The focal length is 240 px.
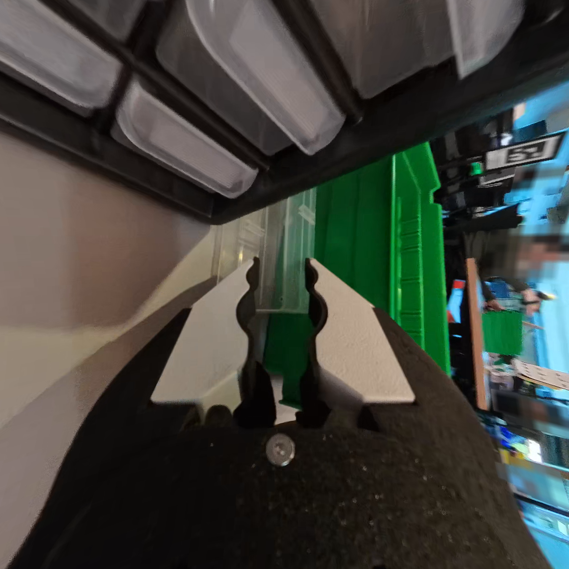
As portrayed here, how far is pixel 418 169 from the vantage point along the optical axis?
29.3cm

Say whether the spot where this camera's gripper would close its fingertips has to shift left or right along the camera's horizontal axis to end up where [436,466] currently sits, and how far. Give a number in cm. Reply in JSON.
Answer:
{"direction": "right", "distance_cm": 3.3}

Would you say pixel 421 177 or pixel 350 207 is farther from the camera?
pixel 421 177

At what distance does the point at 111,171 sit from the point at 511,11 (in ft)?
0.46

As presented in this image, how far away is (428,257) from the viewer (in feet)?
1.02

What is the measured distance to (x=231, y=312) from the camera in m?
0.09

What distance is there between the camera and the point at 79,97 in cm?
7.5

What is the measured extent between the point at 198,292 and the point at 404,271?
10.87 inches

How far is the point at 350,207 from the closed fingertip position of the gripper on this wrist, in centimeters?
7.2

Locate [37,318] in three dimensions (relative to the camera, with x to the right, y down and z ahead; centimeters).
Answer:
(-10.2, 1.4, 9.8)

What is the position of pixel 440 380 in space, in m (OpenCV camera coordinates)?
(0.044, 0.027, 0.067)

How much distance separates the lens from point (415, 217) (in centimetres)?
32.6

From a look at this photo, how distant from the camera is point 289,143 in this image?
0.10 metres

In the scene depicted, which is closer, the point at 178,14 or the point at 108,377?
the point at 178,14

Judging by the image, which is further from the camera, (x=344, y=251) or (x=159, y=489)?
(x=344, y=251)

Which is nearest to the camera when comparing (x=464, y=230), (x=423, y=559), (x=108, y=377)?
(x=423, y=559)

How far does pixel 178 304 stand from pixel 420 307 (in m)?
0.28

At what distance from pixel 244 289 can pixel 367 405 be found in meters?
0.06

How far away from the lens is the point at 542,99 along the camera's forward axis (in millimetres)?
4640

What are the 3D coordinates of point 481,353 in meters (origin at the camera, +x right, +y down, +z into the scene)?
(0.939, 0.327, 1.138)

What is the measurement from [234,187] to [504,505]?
13.2 centimetres

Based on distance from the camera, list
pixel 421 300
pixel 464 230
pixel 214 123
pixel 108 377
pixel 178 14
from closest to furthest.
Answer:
pixel 178 14 < pixel 214 123 < pixel 108 377 < pixel 421 300 < pixel 464 230

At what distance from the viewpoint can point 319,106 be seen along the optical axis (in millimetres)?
79

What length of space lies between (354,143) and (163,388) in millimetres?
101

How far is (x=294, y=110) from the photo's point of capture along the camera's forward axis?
0.08m

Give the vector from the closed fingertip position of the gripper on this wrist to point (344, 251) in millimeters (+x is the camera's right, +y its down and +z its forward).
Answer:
(45, -9, 23)

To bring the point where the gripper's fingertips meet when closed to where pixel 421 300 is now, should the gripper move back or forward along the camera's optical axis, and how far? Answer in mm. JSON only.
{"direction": "forward", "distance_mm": 148}
